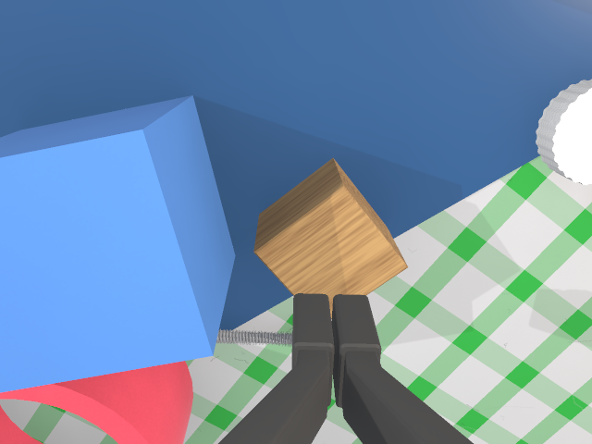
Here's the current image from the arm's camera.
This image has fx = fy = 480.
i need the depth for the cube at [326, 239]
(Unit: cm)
It's about 14.3 cm away.
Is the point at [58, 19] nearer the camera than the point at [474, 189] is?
Yep
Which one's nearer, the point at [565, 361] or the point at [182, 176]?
That's the point at [182, 176].
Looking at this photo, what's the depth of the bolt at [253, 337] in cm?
It's roughly 18.8 cm from the lens.
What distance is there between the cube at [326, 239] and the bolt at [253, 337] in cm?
It comes to 6.6 cm.
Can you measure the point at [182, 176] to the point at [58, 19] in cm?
The distance is about 7.1 cm.
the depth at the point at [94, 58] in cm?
15.5 cm.
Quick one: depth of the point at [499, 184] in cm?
Somewhere near 17.5 cm.
